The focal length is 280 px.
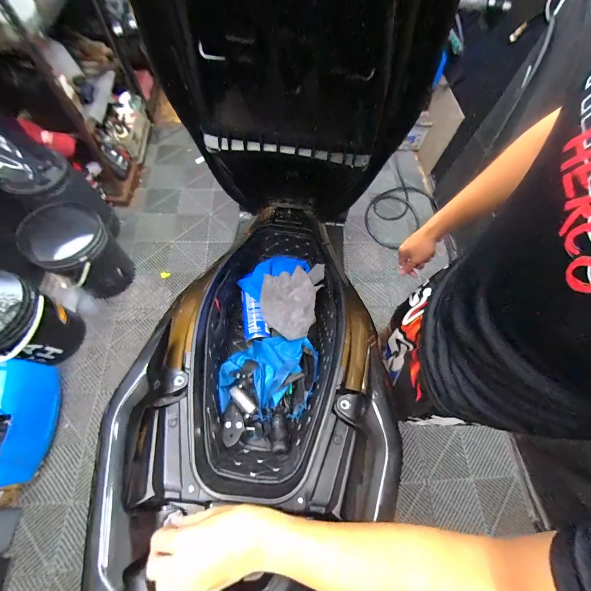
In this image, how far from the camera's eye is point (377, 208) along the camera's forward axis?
5.642 feet

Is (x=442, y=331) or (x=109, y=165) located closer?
(x=442, y=331)

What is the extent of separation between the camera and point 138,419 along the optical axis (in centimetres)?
43.1

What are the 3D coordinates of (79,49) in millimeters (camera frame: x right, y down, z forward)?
(-1073, -1223, 1380)

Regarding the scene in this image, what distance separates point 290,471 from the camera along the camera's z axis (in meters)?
0.454

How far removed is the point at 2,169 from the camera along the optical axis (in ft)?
3.648

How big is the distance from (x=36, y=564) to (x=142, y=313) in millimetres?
967

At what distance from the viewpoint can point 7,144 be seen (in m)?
1.137

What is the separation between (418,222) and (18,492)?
2.271 m

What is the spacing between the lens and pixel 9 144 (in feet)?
3.746

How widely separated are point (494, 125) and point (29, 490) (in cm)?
274.5

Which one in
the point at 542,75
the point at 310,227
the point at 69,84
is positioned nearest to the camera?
the point at 310,227

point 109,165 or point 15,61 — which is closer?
point 15,61

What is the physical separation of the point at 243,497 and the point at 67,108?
182.7 cm

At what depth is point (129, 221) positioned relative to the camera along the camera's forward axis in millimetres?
1613

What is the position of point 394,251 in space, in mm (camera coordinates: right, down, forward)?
(577, -260, 1622)

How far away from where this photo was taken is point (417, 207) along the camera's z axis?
176.4 cm

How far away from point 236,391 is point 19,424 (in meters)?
0.987

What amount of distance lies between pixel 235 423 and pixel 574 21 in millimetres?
1803

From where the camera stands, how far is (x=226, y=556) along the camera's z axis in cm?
31.2

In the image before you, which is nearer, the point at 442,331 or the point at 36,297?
the point at 442,331

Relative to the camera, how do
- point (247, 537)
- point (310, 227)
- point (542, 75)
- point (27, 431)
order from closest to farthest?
point (247, 537) < point (310, 227) < point (27, 431) < point (542, 75)

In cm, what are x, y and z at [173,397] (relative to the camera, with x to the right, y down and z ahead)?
(-20.6, 17.3, 46.9)
